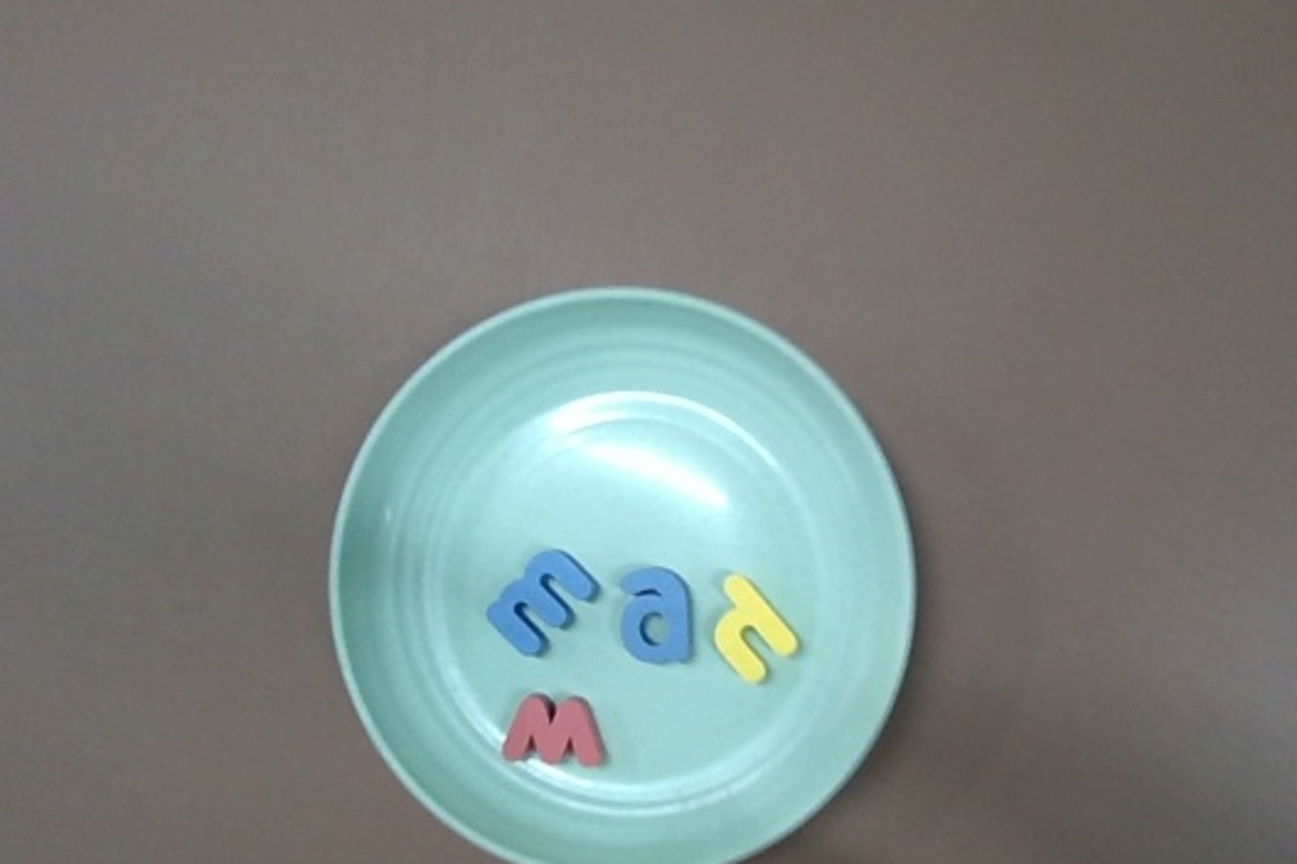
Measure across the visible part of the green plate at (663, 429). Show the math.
Real span ≈ 20.0 cm
Opposite edges: (331, 587), (916, 587)
Span in the image = 916 − 331 = 585 px
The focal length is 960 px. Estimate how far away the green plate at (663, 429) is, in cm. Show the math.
Depth = focal length × real span / span in the image = 960 × 20.0 / 585 = 32.8 cm
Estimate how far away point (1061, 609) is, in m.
0.33
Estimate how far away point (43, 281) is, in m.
0.37
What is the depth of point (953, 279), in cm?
33.0
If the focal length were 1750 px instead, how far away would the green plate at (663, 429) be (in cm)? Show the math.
Depth = focal length × real span / span in the image = 1750 × 20.0 / 585 = 59.8 cm
